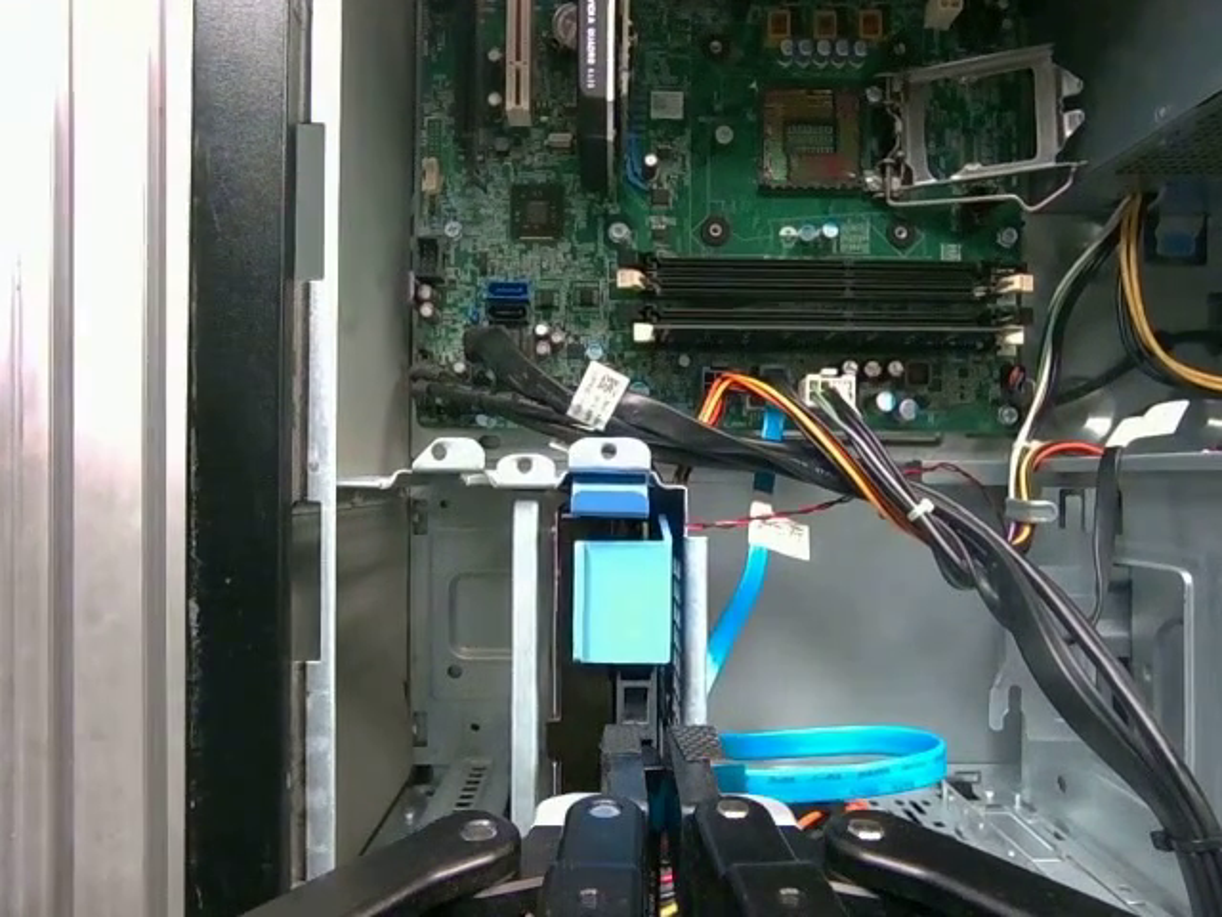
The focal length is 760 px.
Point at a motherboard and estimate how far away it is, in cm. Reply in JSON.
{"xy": [655, 195], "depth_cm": 30.0}
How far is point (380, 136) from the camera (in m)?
0.259
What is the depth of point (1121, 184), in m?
0.283
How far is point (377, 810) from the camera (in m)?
0.249
